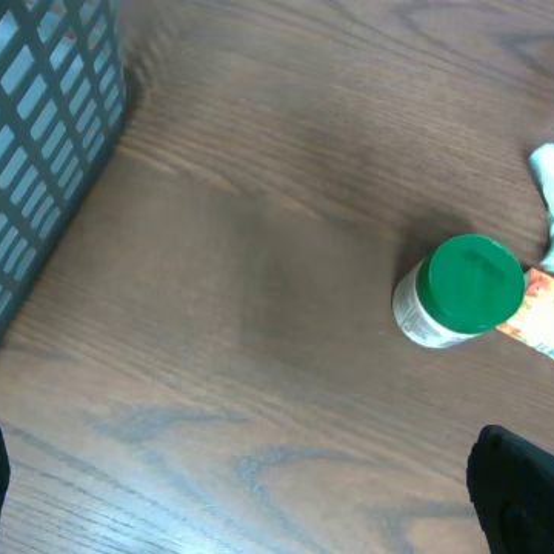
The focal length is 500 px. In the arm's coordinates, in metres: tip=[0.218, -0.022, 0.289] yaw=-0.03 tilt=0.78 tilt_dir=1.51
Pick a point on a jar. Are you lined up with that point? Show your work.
Jar: at (457, 294)
Spot straight below the gripper: (220, 447)
Gap right in the picture ≈ 0.154 m
Gap up in the picture ≈ 0.098 m
Picture right, in the arm's axes = (cos(yaw), sin(yaw)) = (cos(-0.03), sin(-0.03)) = (1.000, -0.030)
Picture up, in the arm's axes = (-sin(yaw), cos(yaw)) = (0.030, 1.000)
Move = gap right · picture right + gap up · picture up = 0.154 · (1.000, -0.030) + 0.098 · (0.030, 1.000) = (0.157, 0.093) m
New position = tip + move = (0.218, -0.022) + (0.157, 0.093) = (0.375, 0.071) m
Length of the move = √(0.157² + 0.093²) = 0.182 m
Lined up (within 0.02 m)? 0.182 ≥ 0.02, so no
